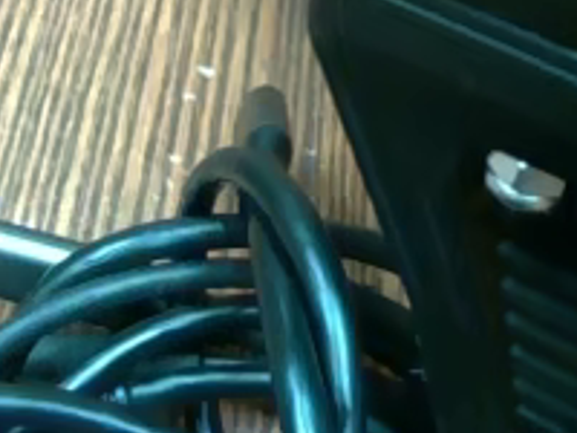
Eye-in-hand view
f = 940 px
What's the depth of pixel column 122, row 284 in this frame? I need it in inches. Leave out the unit. 5.0
What's the depth of pixel column 295, row 356 in this frame? I need it in inches. Leave out the unit. 3.7
What's the depth of pixel column 437, row 70 in this frame? I need it in inches. Leave out the unit. 2.7
What's the depth of pixel column 445, row 50 in this frame? I need it in inches. Leave out the unit. 2.6
What's the depth of pixel column 137, row 134 in this frame? I need it in inches. Leave out the unit. 6.7
What's the depth of pixel column 454, row 365 in this frame? I need it in inches. Leave out the unit. 4.0
How far is pixel column 142, row 79 from me, looking through this camera? I need it in inches. Leave out the unit. 6.9
